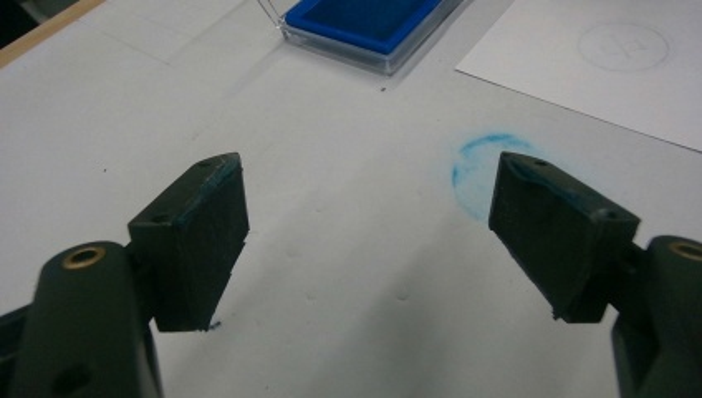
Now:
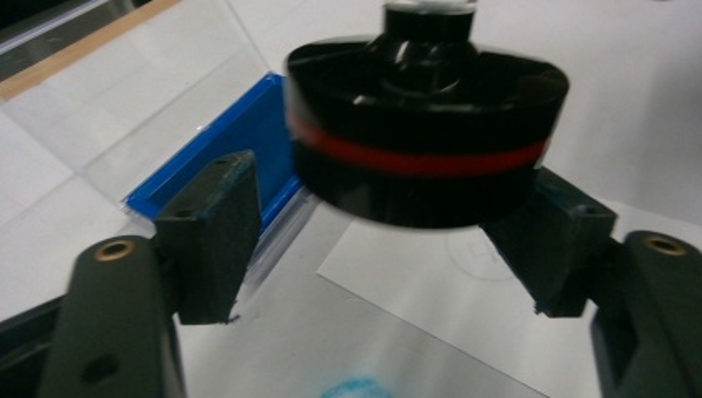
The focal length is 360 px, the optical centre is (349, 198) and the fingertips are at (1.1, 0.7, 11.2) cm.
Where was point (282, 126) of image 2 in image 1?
out of view
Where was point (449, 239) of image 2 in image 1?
[581, 43]
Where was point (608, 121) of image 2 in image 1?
out of view
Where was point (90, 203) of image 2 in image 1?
[254, 23]
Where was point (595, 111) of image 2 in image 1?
out of view
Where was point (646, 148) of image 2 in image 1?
out of view
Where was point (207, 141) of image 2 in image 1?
out of view
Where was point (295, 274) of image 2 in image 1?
[434, 72]
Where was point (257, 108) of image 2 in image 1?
out of view
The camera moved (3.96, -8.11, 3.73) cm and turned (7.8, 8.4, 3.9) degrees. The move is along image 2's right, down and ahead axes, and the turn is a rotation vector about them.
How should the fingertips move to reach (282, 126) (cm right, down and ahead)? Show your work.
Match in image 1: out of view, so can't triangulate
Depth ≈ 22.4 cm
Right of the camera = (x - centre x) · depth / focal length = (282 - 349) · 22.4 / 360 = -4.2 cm
Down from the camera = (y - centre y) · depth / focal length = (126 - 198) · 22.4 / 360 = -4.5 cm
Offset = (right, down, depth) - fingertips = (-4.2, -4.5, 22.4) - (1.1, 0.7, 11.2) = (-5.3, -5.2, 11.2) cm
Would closing now pinch that exact spot? no
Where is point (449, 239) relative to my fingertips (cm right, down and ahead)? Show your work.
Match in image 1: (581, 43)
Lens distortion: small
Corrected for the turn = (581, 43) rotated by (-7.8, -8.4, -3.9) degrees = (496, 95)
Shift in y = 95 - 239 = -144 px
Pixels from centre = 95 - 198 = -103 px
Depth = (focal length · move down - pixels from centre · move ahead) / shift = (360 · (-8.11) - (-103) · 3.73) / (-144) = (-2919.6 - (-384.19)) / (-144) = -2535.41 / (-144) = 17.6 cm
Right of the camera = (x - centre x) · depth / focal length = (449 - 349) · 17.6 / 360 = 4.9 cm
Down from the camera = (y - centre y) · depth / focal length = (239 - 198) · 17.6 / 360 = 2.0 cm
Offset = (right, down, depth) - fingertips = (4.9, 2.0, 17.6) - (1.1, 0.7, 11.2) = (3.8, 1.3, 6.4) cm
Would closing now pinch that exact spot? no
